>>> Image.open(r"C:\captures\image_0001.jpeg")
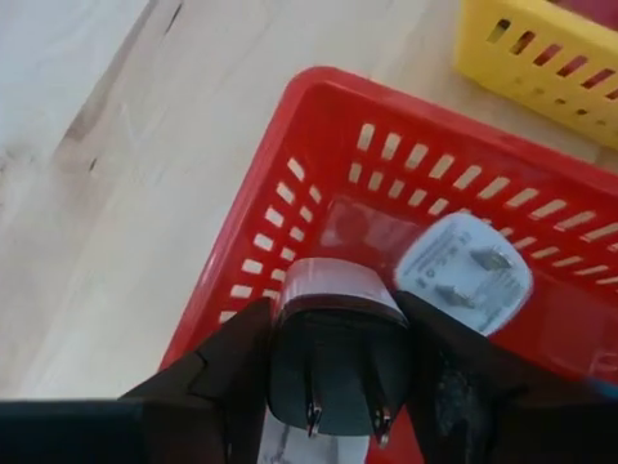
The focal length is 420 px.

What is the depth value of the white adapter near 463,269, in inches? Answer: 4.2
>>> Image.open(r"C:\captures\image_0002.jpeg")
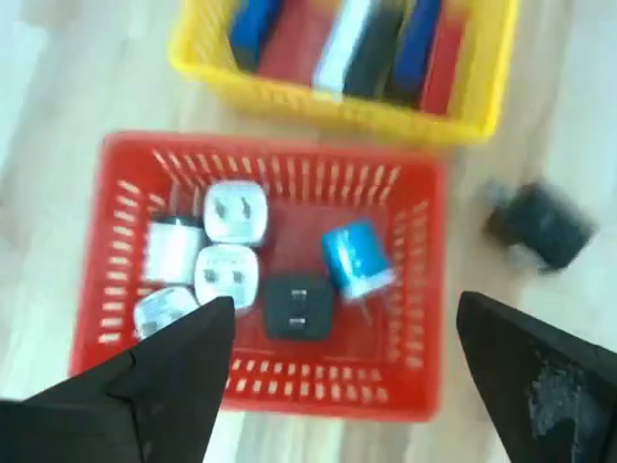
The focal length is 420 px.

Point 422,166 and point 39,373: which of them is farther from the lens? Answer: point 39,373
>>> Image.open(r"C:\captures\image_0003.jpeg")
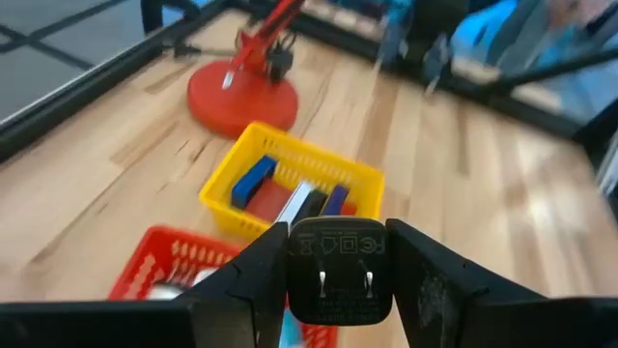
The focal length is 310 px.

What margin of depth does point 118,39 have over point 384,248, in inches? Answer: 70.1
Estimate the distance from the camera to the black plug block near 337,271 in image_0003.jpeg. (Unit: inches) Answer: 3.6
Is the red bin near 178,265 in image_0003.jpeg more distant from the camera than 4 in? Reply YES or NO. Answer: YES.
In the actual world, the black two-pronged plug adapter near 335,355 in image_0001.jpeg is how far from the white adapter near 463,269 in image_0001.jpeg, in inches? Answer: 1.7
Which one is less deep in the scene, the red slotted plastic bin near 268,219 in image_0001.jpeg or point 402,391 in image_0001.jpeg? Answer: point 402,391 in image_0001.jpeg
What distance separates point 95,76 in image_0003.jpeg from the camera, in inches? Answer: 15.0
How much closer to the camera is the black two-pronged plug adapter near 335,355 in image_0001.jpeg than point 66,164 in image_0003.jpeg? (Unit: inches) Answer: 9.0
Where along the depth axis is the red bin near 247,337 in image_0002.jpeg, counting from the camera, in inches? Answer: 8.8
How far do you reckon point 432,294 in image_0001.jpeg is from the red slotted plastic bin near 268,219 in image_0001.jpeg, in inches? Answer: 1.8
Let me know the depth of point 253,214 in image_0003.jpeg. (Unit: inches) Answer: 12.0
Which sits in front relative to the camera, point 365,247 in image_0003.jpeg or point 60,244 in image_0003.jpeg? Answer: point 365,247 in image_0003.jpeg
